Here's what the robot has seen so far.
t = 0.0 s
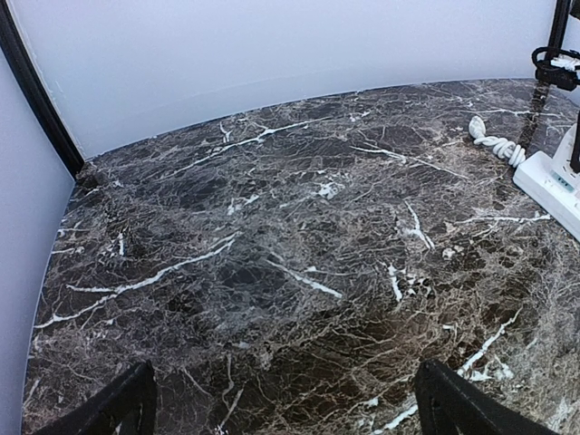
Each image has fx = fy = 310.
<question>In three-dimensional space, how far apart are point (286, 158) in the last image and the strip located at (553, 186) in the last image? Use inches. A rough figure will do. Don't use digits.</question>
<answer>Fourteen inches</answer>
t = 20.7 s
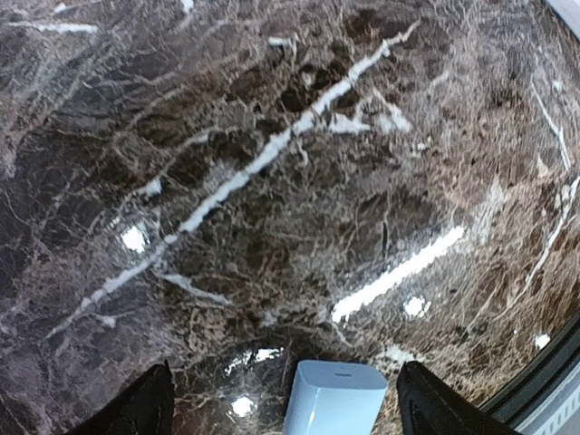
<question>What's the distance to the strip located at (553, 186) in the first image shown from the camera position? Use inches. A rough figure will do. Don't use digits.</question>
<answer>Eleven inches</answer>
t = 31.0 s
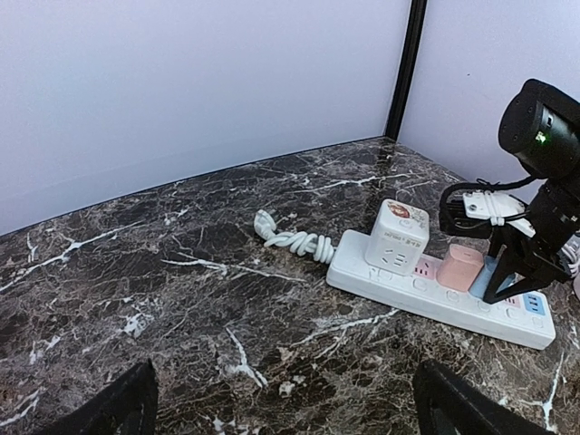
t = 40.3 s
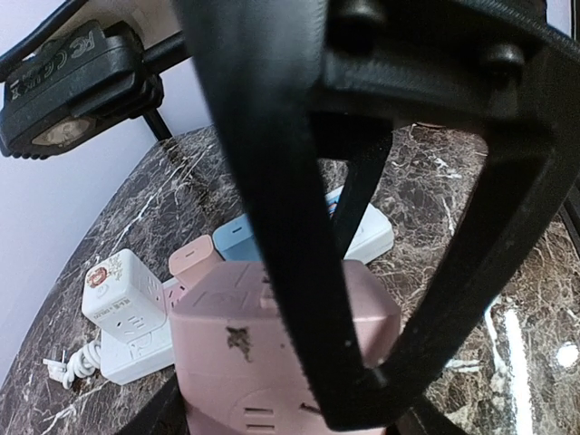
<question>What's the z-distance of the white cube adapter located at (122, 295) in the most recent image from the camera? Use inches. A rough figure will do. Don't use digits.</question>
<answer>Nine inches</answer>
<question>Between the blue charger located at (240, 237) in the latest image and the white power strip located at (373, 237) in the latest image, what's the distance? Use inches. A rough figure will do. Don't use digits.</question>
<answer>Four inches</answer>
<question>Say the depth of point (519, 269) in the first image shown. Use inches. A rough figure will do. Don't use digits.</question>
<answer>Ten inches</answer>
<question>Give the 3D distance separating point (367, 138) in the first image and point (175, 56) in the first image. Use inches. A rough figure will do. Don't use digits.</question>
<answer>Fourteen inches</answer>
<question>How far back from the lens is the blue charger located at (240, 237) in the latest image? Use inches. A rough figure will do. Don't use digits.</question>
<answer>Nine inches</answer>
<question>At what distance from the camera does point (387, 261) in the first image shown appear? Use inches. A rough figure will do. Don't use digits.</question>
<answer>Twelve inches</answer>
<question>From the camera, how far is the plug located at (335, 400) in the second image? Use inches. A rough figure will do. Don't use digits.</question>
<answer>Five inches</answer>
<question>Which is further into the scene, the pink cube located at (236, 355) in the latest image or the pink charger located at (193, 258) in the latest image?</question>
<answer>The pink charger</answer>
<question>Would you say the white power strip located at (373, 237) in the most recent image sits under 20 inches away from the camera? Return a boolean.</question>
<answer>True</answer>
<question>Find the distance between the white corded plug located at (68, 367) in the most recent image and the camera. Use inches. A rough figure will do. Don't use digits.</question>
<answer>Ten inches</answer>
